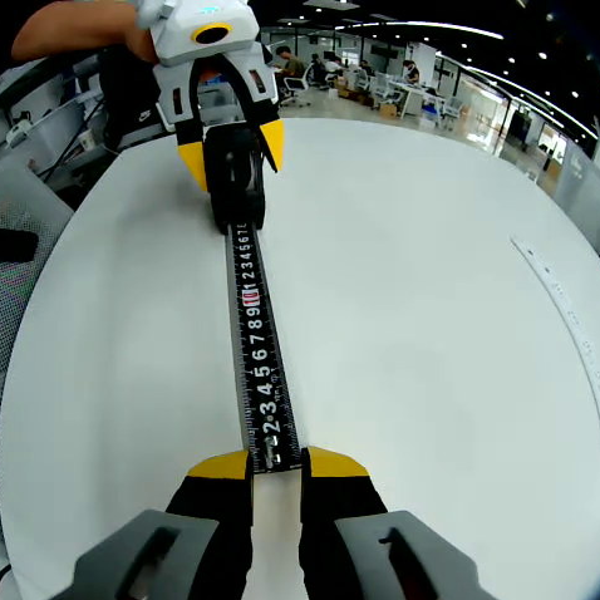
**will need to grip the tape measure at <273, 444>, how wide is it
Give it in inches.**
about 0.9 in

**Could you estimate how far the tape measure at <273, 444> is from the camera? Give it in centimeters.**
about 11.4 cm

